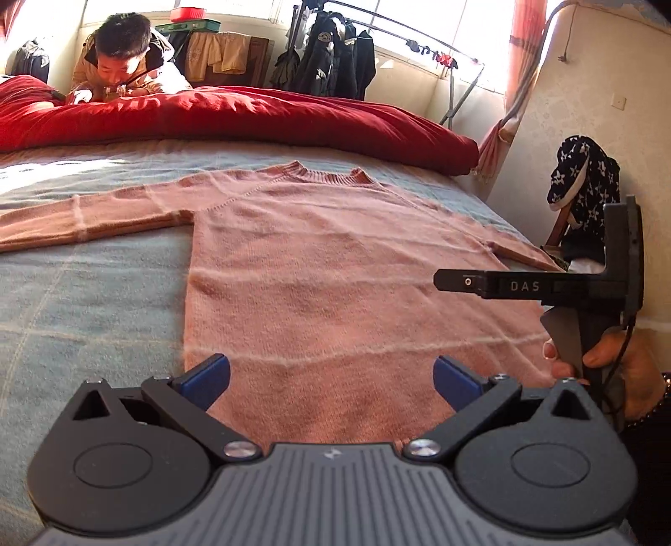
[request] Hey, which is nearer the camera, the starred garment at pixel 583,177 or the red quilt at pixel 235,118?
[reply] The red quilt, it seems.
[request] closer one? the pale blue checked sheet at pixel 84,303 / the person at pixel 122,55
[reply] It looks like the pale blue checked sheet is nearer.
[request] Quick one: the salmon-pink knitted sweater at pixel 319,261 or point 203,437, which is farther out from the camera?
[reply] The salmon-pink knitted sweater at pixel 319,261 is the more distant one.
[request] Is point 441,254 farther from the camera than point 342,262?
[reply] yep
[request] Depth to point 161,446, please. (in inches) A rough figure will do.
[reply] Roughly 2 inches from the viewpoint.
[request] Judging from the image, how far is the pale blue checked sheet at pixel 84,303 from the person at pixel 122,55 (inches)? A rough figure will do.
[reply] I'd say 36 inches.
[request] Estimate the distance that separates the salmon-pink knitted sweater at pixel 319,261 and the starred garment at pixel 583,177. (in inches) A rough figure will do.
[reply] Somewhere around 51 inches.
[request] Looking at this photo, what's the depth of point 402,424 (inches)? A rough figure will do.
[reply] 8 inches.
